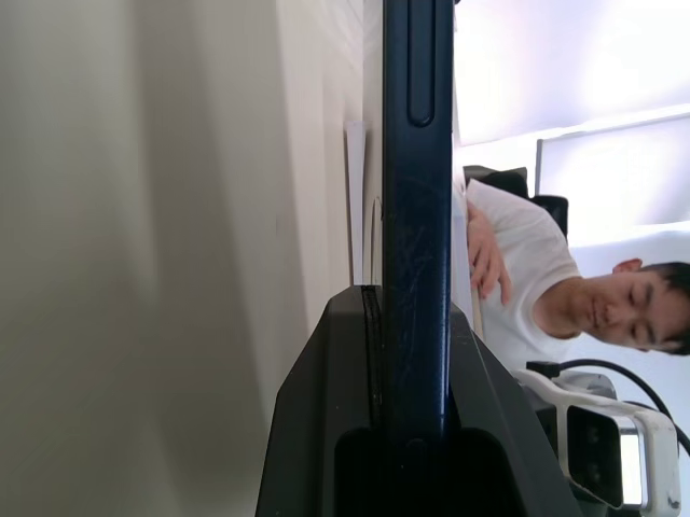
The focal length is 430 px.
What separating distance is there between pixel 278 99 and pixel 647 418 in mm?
218

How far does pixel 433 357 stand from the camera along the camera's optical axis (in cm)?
5.8

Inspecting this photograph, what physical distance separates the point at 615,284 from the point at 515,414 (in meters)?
0.93

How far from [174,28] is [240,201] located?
5.2cm

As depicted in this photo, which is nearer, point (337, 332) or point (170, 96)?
point (337, 332)

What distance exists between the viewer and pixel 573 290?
0.87 metres

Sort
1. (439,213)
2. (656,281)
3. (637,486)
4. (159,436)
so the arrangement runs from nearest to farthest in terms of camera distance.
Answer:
1. (439,213)
2. (159,436)
3. (637,486)
4. (656,281)

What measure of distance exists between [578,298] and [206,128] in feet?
2.96

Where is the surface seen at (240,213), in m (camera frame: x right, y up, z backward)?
(-0.034, 0.015, -0.134)

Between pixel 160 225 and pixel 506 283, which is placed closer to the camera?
pixel 160 225

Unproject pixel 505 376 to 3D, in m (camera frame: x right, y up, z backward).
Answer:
(0.026, -0.019, -0.071)

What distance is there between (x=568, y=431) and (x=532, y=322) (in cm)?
70.7

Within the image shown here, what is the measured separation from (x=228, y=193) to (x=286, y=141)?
52 millimetres

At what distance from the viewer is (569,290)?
0.87m

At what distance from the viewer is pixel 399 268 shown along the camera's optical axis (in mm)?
59

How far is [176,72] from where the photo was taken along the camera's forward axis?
0.375 ft

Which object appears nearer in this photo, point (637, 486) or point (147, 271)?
point (147, 271)

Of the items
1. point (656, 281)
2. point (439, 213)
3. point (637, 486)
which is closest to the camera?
point (439, 213)

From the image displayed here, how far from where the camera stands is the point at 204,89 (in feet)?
0.41

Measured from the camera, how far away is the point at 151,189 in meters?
0.10

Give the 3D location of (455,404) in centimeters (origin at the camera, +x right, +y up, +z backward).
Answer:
(1.6, -2.1, -6.3)

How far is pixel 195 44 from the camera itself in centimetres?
12.4

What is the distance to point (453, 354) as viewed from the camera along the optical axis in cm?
7.0
